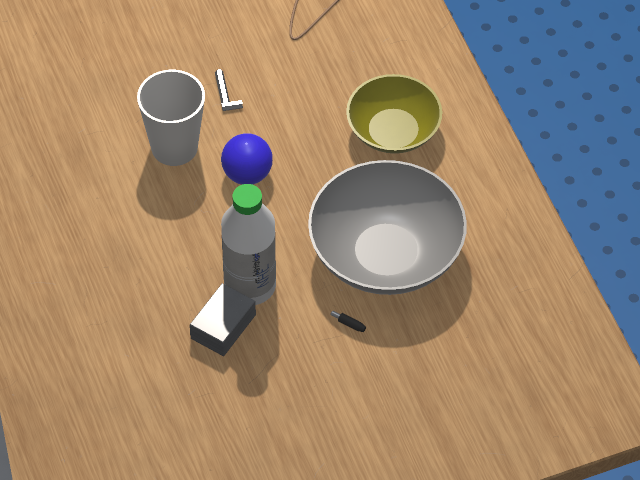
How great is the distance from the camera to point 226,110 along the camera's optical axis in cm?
294.2

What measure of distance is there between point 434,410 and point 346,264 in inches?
7.89

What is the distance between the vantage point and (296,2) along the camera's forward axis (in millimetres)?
3030

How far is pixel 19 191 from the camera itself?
2878mm

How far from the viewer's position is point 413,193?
285.1 centimetres

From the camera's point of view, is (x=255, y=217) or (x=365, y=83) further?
(x=365, y=83)

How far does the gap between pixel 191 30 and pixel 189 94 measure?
0.158m

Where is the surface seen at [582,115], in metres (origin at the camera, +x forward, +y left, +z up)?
(4.067, -0.408, 0.194)

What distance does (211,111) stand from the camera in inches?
115.86

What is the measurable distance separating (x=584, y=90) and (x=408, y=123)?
3.979 feet

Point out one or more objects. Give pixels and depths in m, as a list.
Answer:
- bowl (387,226): 2.849 m
- hex key (224,93): 2.947 m

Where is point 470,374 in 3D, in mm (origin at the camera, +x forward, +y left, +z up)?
(2746, -158, -141)

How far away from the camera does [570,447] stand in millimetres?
2696

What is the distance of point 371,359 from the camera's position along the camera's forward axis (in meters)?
2.756

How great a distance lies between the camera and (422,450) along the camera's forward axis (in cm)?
269.3

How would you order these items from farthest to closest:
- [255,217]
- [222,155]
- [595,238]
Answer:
[595,238] > [222,155] > [255,217]

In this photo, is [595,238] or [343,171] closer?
[343,171]

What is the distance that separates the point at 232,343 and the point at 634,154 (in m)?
1.410
